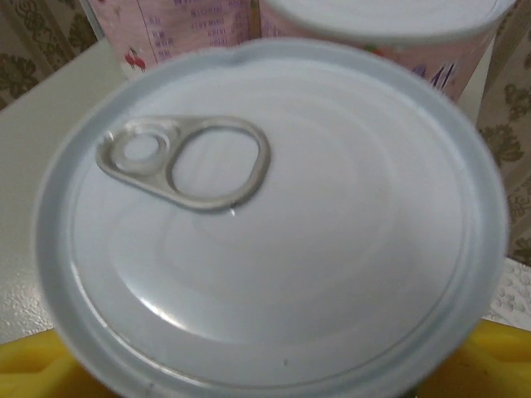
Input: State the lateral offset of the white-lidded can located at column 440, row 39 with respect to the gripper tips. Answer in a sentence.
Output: The side-to-side move that centers the gripper on the white-lidded can located at column 440, row 39 is 4.1 centimetres to the right.
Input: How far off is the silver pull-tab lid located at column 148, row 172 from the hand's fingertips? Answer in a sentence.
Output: The straight-line distance between the gripper tips and the silver pull-tab lid located at column 148, row 172 is 5.8 centimetres.
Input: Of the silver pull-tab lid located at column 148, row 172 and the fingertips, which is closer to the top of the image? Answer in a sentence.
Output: The silver pull-tab lid located at column 148, row 172 is nearer the top of the image than the fingertips.
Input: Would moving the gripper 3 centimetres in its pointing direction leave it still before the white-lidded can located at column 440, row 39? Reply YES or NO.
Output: NO.
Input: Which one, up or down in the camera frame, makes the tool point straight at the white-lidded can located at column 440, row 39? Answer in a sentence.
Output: Going by the hand-eye camera, the hand must shift toward the white-lidded can located at column 440, row 39 up.
